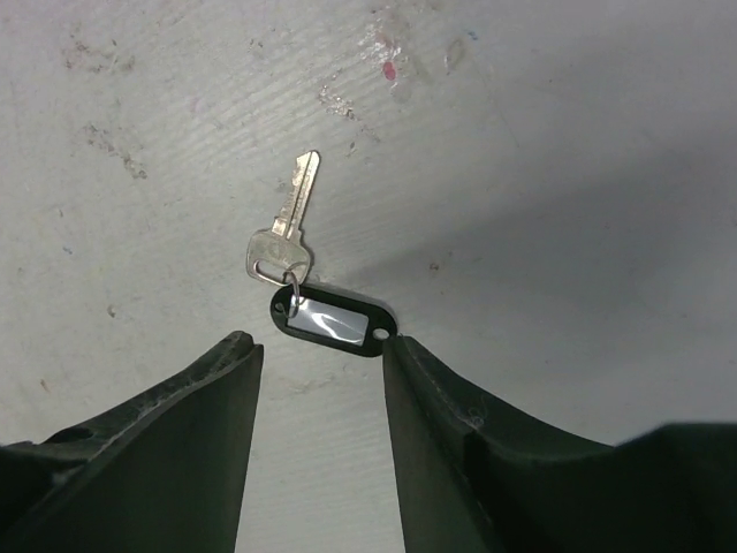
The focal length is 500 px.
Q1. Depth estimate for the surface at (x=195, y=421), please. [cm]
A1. About 7.8 centimeters from the camera.

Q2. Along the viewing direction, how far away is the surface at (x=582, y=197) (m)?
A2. Its depth is about 0.163 meters.

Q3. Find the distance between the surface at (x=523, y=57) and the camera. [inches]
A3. It's roughly 6.0 inches from the lens.

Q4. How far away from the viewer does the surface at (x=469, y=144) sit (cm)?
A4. It's 16.3 centimeters away.

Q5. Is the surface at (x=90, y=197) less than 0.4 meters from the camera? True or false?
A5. True.

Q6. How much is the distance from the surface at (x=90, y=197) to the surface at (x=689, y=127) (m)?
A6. Looks like 0.208 meters.

